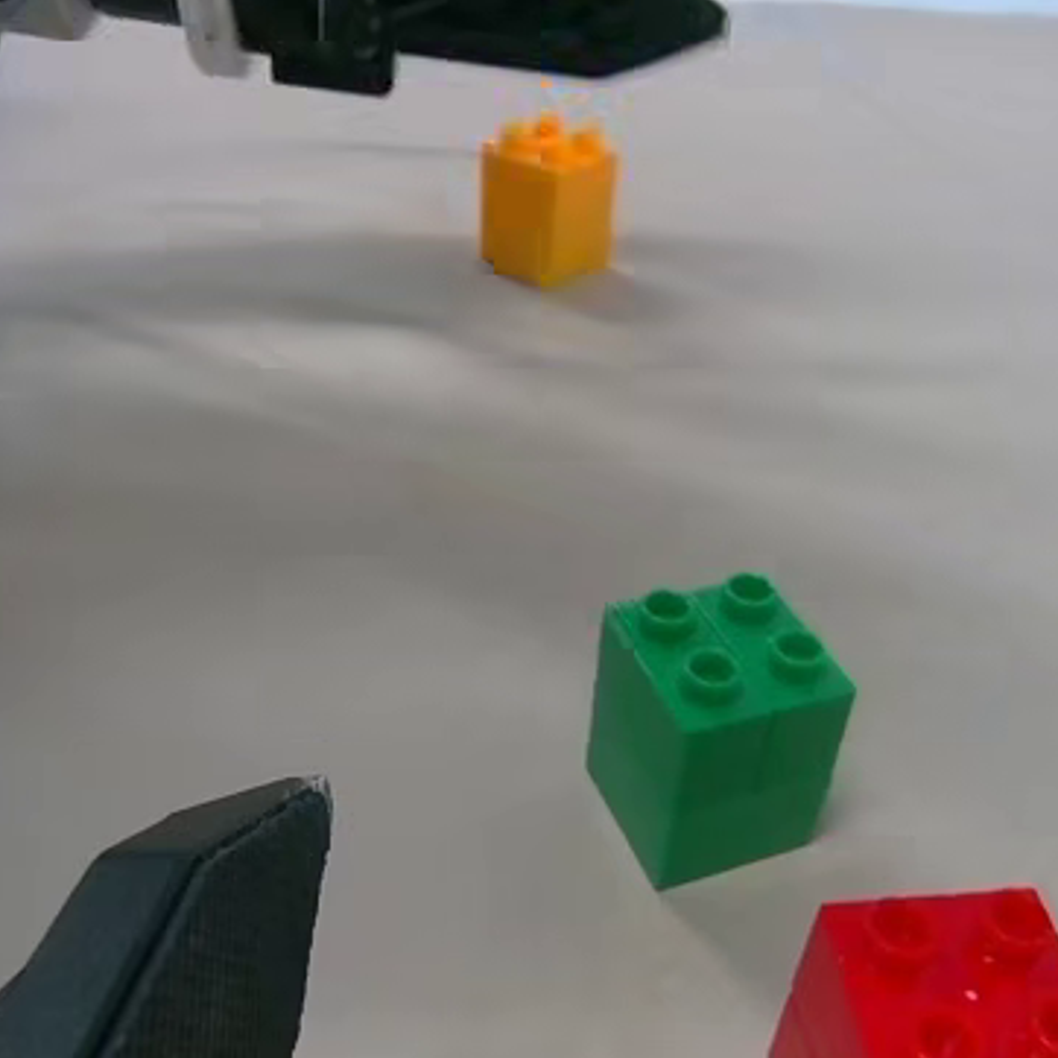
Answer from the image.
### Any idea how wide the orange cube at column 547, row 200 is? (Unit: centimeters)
4.0 centimetres

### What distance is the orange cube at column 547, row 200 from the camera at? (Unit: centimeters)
32.8 centimetres

